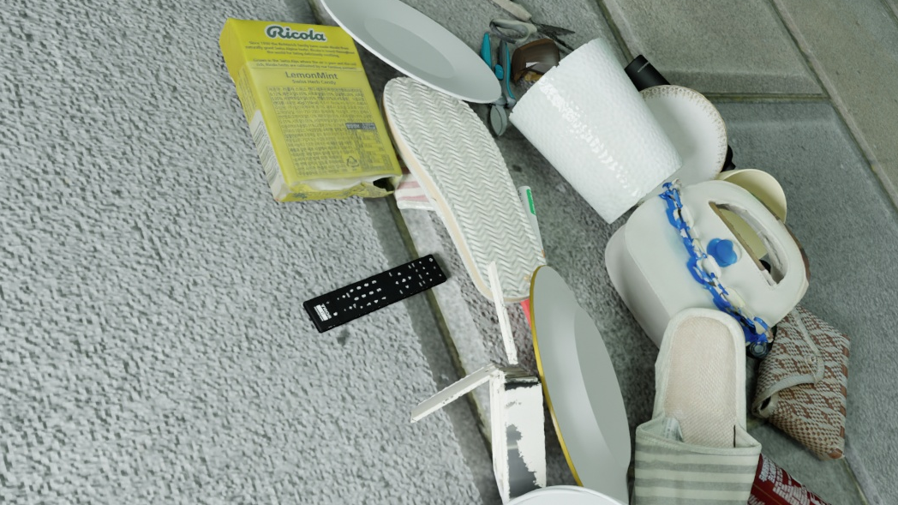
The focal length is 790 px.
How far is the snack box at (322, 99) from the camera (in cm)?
72.9
